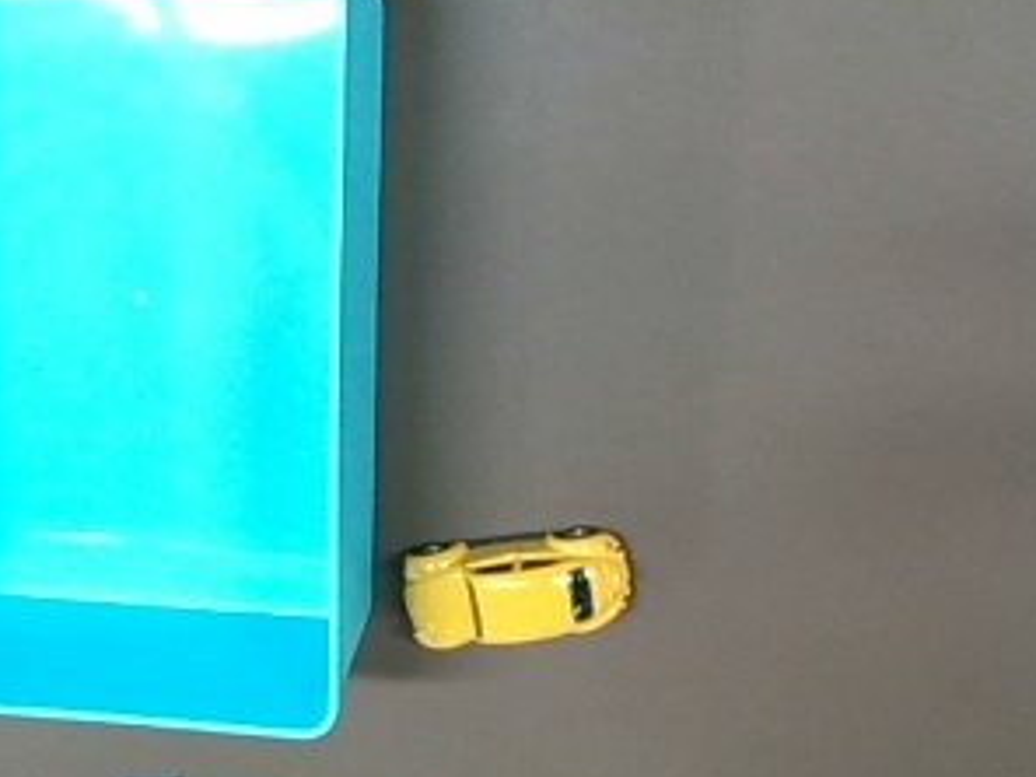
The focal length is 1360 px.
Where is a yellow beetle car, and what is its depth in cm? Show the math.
Position in the image: (505, 589)
Endpoints: (409, 601), (631, 575)
Span in pixels = √((631 − 409)² + (601 − 575)²) = 224 px
Actual span ≈ 10.4 cm
Depth = focal length × actual span / span in pixels = 1360 × 10.4 / 224 = 63.1 cm
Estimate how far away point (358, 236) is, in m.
0.567
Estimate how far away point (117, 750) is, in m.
0.677
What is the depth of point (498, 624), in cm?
62.6
